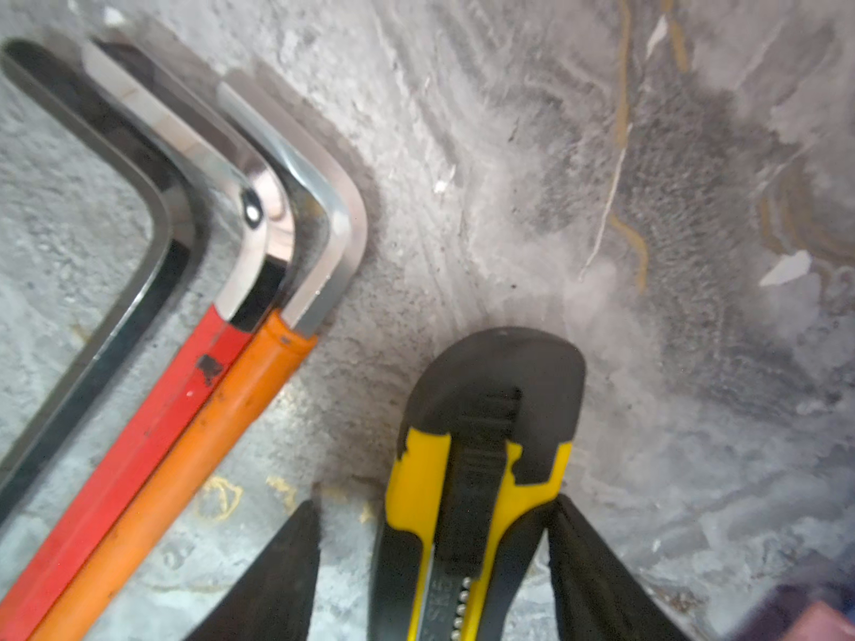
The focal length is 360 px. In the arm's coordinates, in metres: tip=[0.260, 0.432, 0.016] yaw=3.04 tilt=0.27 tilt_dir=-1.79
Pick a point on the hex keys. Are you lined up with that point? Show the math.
Hex keys: pixel (249, 222)
Spot straight below the gripper: (422, 519)
Gap right in the picture ≈ -0.034 m
Gap up in the picture ≈ 0.071 m
Picture right, in the arm's axes = (cos(yaw), sin(yaw)) = (cos(3.04), sin(3.04)) = (-0.995, 0.101)
Picture up, in the arm's axes = (-sin(yaw), cos(yaw)) = (-0.101, -0.995)
Move = gap right × picture right + gap up × picture up = -0.034 × (-0.995, 0.101) + 0.071 × (-0.101, -0.995) = (0.027, -0.074) m
Goal = tip + move = (0.260, 0.432) + (0.027, -0.074) = (0.287, 0.358) m
Length of the move = √(0.027² + (-0.074)²) = 0.079 m
Lined up (within 0.02 m)? 0.079 ≥ 0.02, so no
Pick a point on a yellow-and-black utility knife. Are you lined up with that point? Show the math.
Yellow-and-black utility knife: pixel (472, 500)
Spot straight below the gripper: (422, 519)
Gap right in the picture ≈ 0.011 m
Gap up in the picture ≈ 0.015 m
Picture right, in the arm's axes = (cos(yaw), sin(yaw)) = (cos(3.04), sin(3.04)) = (-0.995, 0.101)
Picture up, in the arm's axes = (-sin(yaw), cos(yaw)) = (-0.101, -0.995)
Move = gap right × picture right + gap up × picture up = 0.011 × (-0.995, 0.101) + 0.015 × (-0.101, -0.995) = (-0.012, -0.014) m
Goal = tip + move = (0.260, 0.432) + (-0.012, -0.014) = (0.248, 0.418) m
Length of the move = √((-0.012)² + (-0.014)²) = 0.018 m
Lined up (within 0.02 m)? 0.018 < 0.02, so yes
